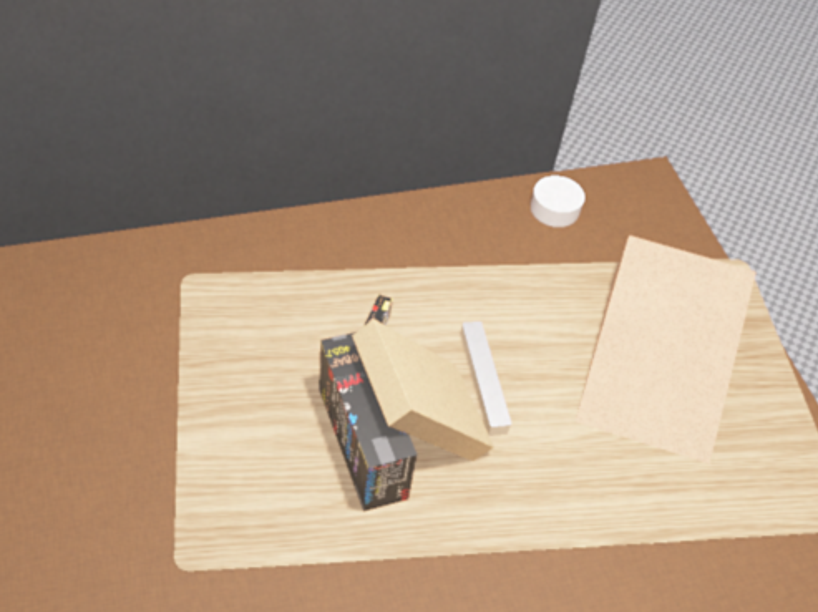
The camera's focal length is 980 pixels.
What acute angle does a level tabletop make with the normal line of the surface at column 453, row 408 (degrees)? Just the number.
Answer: 42
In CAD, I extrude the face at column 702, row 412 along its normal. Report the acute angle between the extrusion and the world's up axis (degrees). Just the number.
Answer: 17
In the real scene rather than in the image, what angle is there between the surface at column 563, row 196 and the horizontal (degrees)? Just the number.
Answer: 0
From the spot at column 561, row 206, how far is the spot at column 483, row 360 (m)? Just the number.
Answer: 0.226
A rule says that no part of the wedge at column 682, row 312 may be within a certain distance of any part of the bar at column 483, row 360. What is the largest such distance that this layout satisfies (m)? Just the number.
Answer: 0.066
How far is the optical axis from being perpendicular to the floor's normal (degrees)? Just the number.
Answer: 50
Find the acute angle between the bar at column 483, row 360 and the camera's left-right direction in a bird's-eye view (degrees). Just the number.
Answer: 79
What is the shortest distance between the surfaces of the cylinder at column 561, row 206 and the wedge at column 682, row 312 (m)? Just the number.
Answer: 0.080
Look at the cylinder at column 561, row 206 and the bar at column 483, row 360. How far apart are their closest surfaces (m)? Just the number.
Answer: 0.173
